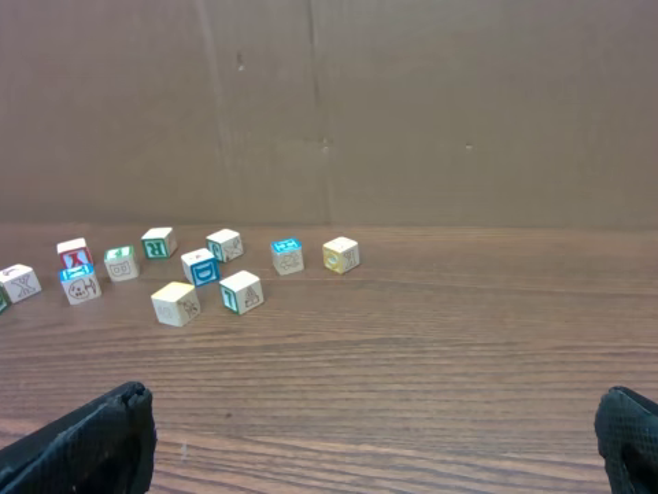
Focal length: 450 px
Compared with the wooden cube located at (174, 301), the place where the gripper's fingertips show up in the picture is lower.
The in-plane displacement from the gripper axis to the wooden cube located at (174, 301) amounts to 8 inches to the left and 6 inches down.
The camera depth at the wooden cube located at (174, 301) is 17 inches.
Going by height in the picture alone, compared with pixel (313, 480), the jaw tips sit higher.
